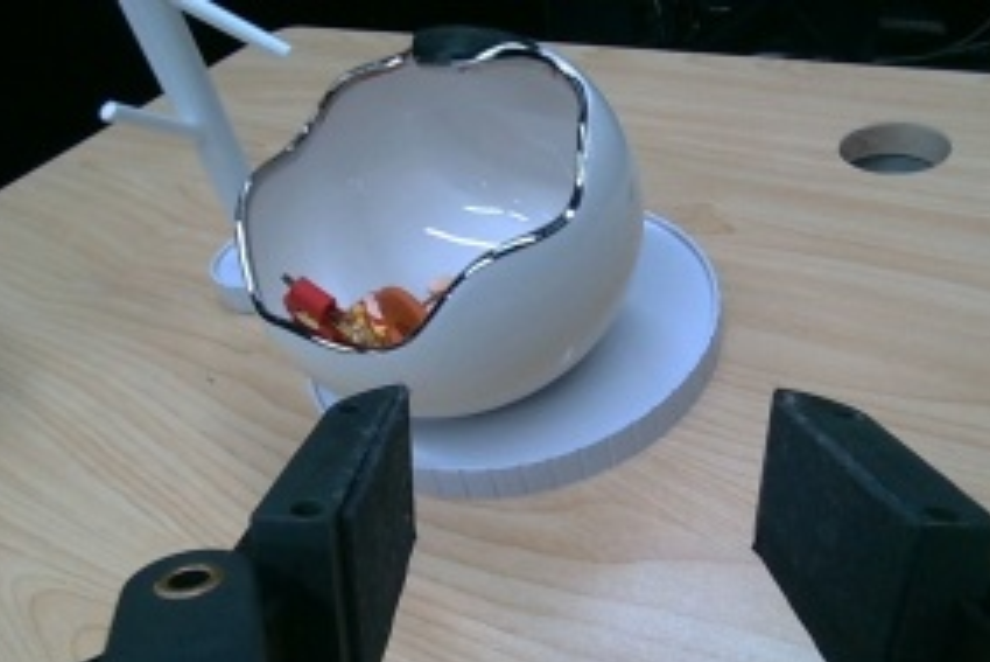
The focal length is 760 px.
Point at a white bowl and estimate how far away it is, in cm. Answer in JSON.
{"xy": [453, 176], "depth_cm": 29.5}
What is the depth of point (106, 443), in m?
0.323
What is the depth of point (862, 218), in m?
0.330
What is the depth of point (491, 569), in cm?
24.2
